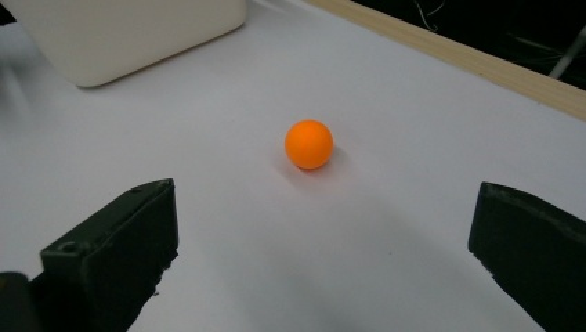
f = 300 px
Calculate the distance from the spot at (216,198) to the spot at (167,206). Give it in inches. Digits only.
Answer:
6.7
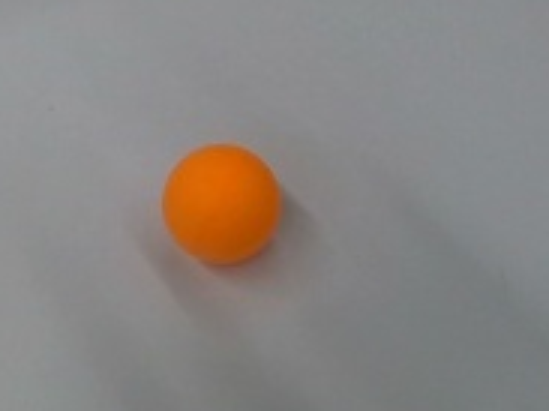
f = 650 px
Calculate the distance from the spot at (310,355) to the spot at (445,307). Give it in inches. Digits only.
Answer:
2.0
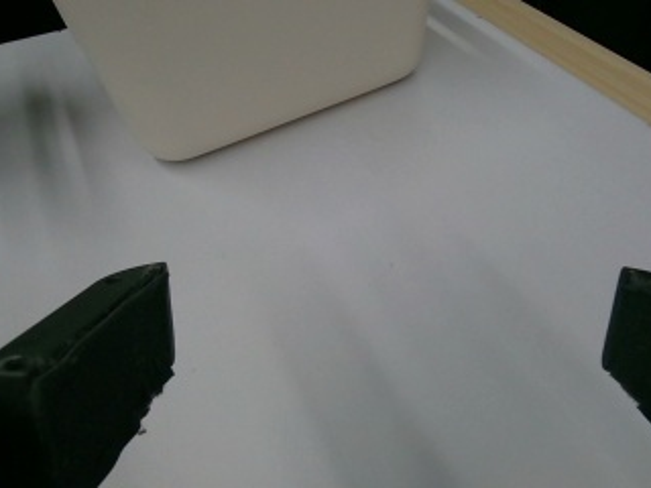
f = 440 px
Calculate the distance from the spot at (595,267) to the spot at (13,173). Give it in inches. Digits only.
Answer:
15.9
